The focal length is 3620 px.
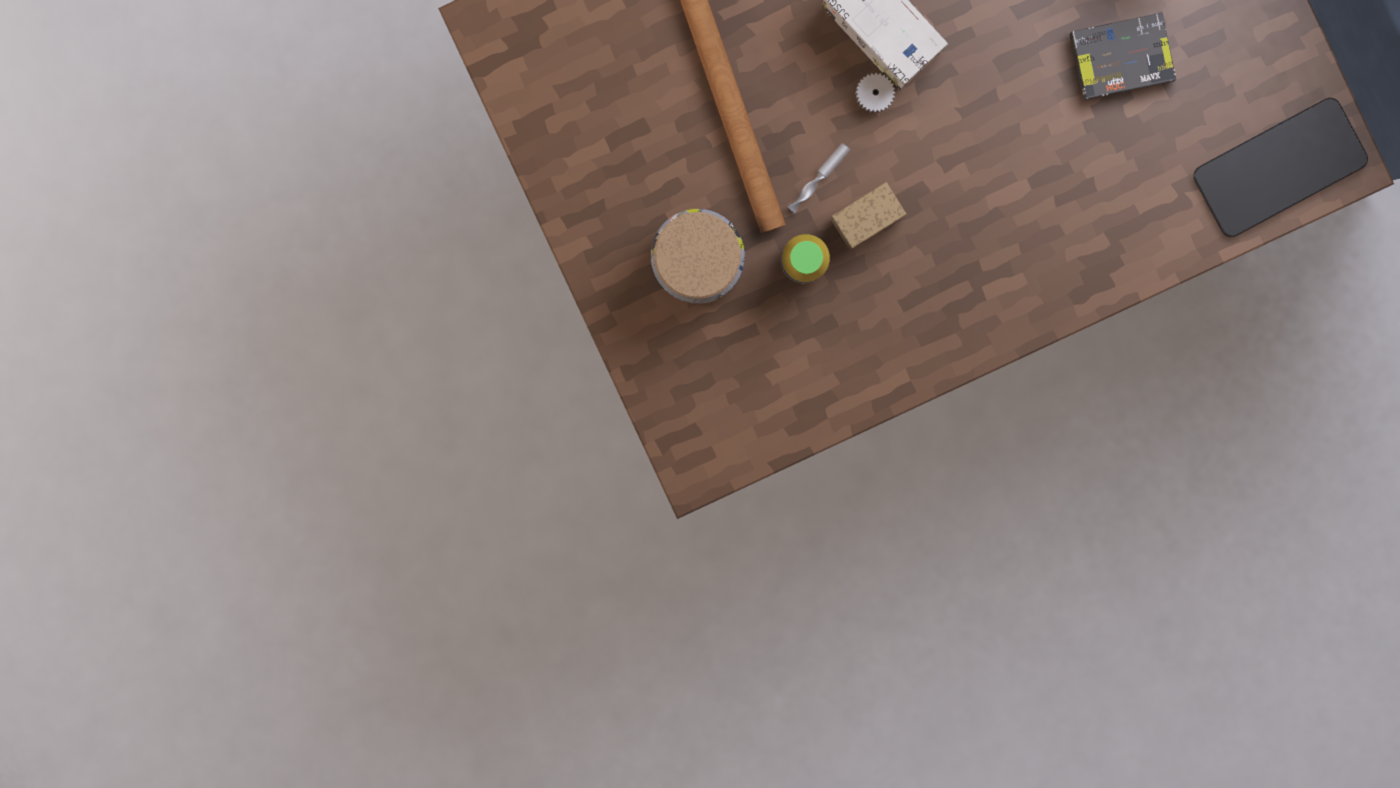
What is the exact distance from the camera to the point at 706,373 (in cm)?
347.3

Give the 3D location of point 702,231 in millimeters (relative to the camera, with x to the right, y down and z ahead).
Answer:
(2, -151, 3363)

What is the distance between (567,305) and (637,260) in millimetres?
641

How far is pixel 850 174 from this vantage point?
11.385 feet

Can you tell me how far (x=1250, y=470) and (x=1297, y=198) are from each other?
2.303 ft

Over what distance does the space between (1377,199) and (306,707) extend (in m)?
1.344

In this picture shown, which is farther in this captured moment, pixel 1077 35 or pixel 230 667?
pixel 230 667

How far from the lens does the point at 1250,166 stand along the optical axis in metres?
3.460

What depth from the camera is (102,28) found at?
4105mm

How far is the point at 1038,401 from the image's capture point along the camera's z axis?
4.105 m

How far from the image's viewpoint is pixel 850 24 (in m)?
3.383

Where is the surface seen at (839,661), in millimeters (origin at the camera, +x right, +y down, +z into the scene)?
(158, 304, 4109)

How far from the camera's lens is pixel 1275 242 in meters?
4.101

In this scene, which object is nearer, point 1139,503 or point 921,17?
point 921,17

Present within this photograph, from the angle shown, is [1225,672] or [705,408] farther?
[1225,672]

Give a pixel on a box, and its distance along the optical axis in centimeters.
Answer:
[1122,56], 344.1 centimeters

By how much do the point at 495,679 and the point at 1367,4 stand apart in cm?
125.9

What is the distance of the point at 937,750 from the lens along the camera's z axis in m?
4.110
